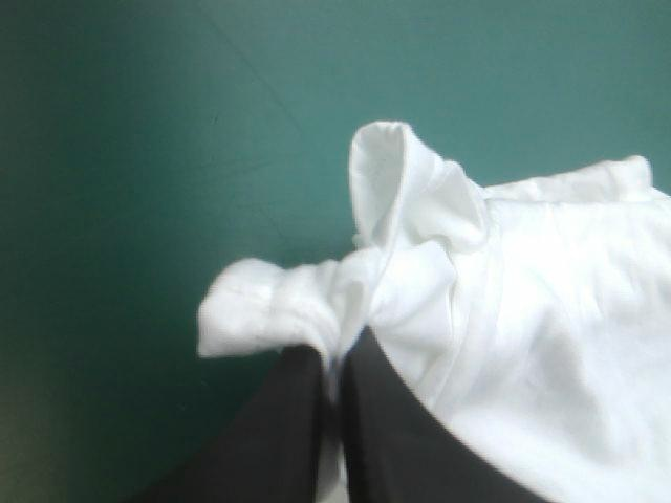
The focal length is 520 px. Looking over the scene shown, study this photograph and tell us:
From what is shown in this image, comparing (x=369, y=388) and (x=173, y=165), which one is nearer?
(x=369, y=388)

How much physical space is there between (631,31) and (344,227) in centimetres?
23.7

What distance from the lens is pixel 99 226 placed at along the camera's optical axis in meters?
0.252

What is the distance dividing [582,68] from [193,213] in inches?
9.97

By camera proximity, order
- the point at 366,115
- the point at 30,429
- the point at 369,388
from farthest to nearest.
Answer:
the point at 366,115, the point at 30,429, the point at 369,388

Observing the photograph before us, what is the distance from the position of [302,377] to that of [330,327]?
0.018 m

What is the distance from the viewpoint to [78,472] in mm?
227

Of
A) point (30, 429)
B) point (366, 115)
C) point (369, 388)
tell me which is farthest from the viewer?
point (366, 115)

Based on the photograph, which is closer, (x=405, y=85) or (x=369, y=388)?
(x=369, y=388)

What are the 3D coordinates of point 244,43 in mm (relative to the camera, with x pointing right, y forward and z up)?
(-48, 288, 101)

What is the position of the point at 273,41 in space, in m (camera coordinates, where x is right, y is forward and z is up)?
(-0.033, 0.292, 0.104)

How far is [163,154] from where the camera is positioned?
10.47 inches

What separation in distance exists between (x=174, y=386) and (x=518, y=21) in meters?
0.290

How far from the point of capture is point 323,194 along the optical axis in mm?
277

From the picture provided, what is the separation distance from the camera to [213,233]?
26.2 cm

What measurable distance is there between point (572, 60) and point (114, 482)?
34.2 cm

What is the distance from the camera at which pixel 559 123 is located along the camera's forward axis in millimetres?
315

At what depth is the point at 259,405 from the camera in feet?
0.271

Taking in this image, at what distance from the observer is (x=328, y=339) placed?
0.105 meters

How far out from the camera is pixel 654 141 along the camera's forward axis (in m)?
0.326

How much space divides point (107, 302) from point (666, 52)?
371 millimetres

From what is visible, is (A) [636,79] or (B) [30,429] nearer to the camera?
(B) [30,429]

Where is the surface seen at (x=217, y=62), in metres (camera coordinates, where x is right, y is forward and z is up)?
(-0.062, 0.283, 0.089)
